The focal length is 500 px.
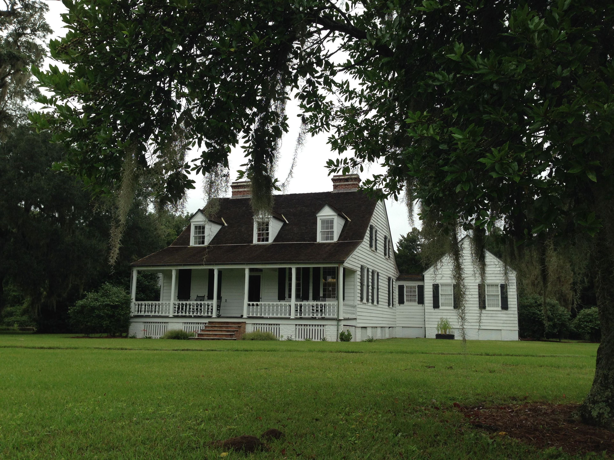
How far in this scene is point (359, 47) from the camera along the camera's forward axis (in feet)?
19.4

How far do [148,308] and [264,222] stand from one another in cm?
1721

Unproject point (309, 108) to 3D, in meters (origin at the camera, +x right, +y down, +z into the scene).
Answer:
(0.04, -1.48, 6.10)

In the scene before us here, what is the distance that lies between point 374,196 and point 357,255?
13.9m

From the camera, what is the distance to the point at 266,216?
5750 millimetres

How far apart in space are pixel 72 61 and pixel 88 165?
3.34 feet

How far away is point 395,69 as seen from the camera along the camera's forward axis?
5219mm

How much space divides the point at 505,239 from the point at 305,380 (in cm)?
367

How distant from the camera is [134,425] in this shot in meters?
4.60

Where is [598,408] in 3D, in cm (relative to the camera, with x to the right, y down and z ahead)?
(275, 169, 473)

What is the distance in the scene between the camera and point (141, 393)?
20.1 ft

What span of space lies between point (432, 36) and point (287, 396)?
435 cm

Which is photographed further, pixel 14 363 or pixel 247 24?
pixel 14 363

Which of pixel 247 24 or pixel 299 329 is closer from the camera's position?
pixel 247 24

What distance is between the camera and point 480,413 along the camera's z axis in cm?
538

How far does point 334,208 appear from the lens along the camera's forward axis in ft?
69.9

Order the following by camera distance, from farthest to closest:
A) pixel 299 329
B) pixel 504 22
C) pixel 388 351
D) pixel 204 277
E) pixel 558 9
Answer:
pixel 204 277 > pixel 299 329 > pixel 388 351 > pixel 504 22 > pixel 558 9

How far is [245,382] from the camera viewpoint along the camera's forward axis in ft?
23.7

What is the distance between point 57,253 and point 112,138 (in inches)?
823

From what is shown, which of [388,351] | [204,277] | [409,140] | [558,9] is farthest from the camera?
[204,277]

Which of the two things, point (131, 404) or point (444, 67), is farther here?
point (131, 404)

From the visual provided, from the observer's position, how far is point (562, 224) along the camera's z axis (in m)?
4.14

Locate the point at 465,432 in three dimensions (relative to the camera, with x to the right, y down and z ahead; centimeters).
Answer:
(147, 188, 464)
